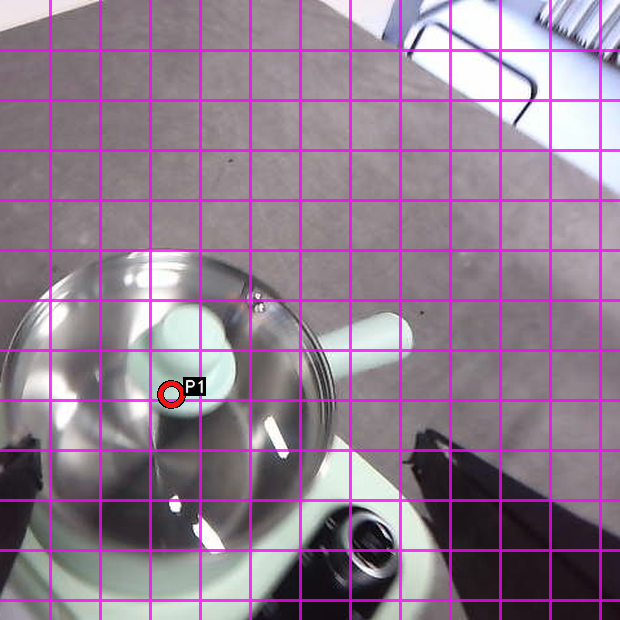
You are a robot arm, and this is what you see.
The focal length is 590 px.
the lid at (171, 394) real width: 15.2 centimeters.
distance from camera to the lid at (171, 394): 25.4 centimeters.
